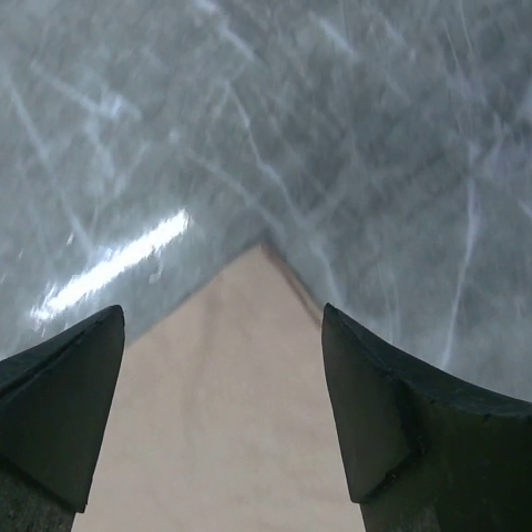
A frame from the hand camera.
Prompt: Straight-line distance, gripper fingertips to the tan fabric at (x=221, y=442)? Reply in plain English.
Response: The separation between the fingertips and the tan fabric at (x=221, y=442) measures 11.2 cm.

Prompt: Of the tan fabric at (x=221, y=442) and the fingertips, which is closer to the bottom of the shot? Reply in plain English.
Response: The tan fabric at (x=221, y=442) is nearer the bottom of the shot than the fingertips.

